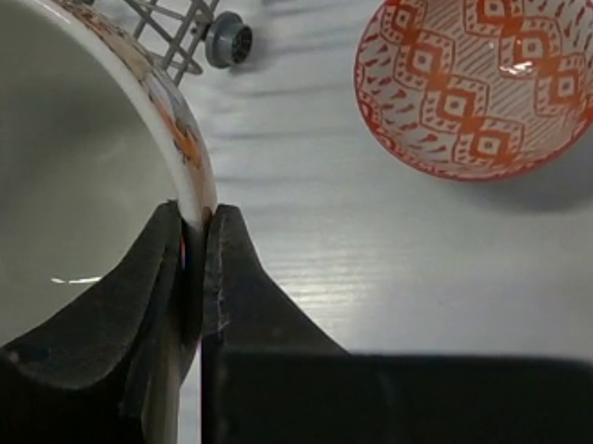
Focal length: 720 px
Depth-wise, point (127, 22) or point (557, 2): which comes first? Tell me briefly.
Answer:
Depth-wise, of point (127, 22) and point (557, 2), the nearer is point (557, 2).
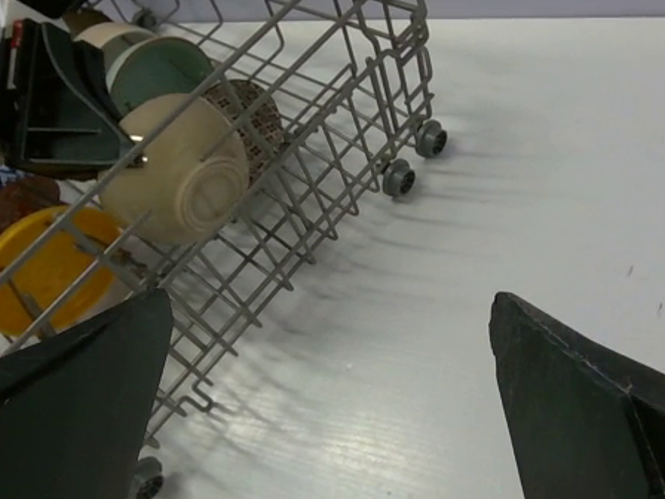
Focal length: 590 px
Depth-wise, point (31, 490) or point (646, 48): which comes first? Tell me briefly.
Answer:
Depth-wise, of point (31, 490) and point (646, 48), the nearer is point (31, 490).
